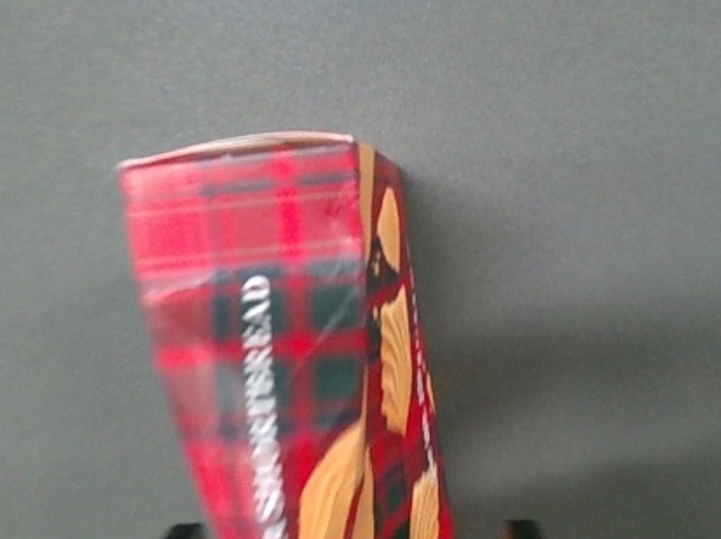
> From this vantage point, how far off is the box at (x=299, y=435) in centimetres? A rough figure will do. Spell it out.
ten centimetres
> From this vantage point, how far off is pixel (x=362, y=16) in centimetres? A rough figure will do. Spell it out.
twenty-one centimetres
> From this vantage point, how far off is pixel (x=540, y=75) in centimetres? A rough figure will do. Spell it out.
twenty-one centimetres
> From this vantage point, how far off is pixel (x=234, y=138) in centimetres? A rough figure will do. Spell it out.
twenty-two centimetres
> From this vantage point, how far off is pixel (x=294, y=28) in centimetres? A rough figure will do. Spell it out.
twenty-one centimetres
